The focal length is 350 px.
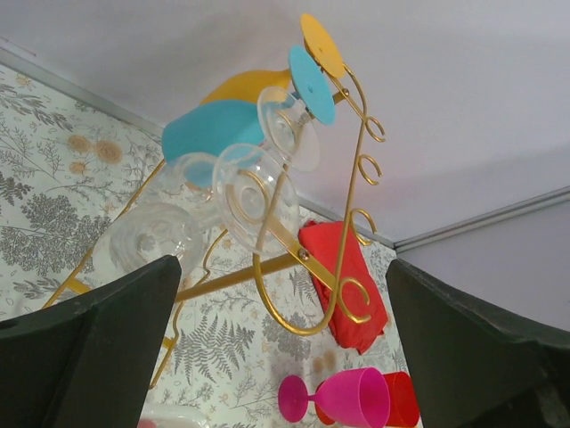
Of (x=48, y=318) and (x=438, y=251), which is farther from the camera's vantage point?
(x=438, y=251)

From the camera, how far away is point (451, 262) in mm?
1026

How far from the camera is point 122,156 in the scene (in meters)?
0.534

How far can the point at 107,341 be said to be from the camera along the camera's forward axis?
3.54 inches

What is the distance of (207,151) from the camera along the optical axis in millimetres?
339

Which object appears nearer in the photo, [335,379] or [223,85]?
[223,85]

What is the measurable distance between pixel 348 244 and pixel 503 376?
802mm

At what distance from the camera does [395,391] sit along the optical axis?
574 mm

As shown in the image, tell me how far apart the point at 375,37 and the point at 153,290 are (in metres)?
0.470

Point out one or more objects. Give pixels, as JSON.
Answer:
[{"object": "wine glass rack", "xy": [307, 259]}]

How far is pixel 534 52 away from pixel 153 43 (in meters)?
0.543

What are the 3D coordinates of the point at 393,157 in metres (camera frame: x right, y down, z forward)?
(0.221, -0.128, 0.718)

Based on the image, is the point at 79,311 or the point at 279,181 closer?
the point at 79,311

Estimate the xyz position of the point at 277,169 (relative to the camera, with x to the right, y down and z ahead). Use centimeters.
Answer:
(-0.6, -3.3, 23.1)

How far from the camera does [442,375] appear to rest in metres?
0.095

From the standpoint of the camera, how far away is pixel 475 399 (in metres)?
0.079

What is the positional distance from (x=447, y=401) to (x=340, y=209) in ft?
2.753

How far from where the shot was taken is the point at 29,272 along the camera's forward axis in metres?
0.397
